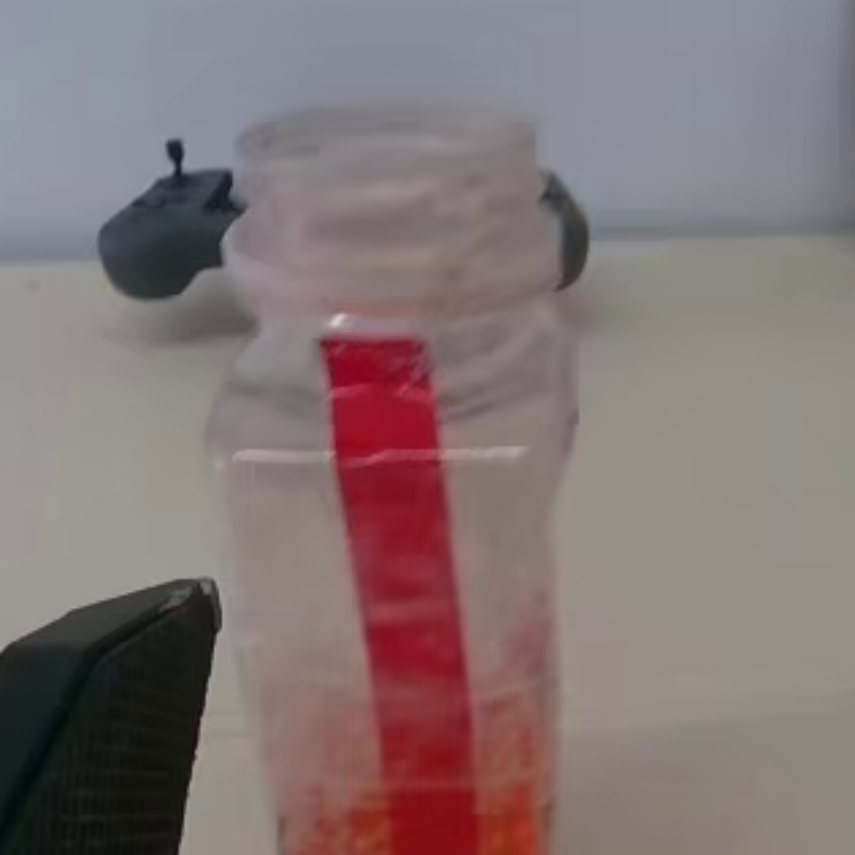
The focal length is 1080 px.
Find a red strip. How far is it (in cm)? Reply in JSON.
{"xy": [380, 377], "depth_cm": 11.8}
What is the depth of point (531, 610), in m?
0.141
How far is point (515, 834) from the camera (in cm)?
15.4
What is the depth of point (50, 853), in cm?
6.7
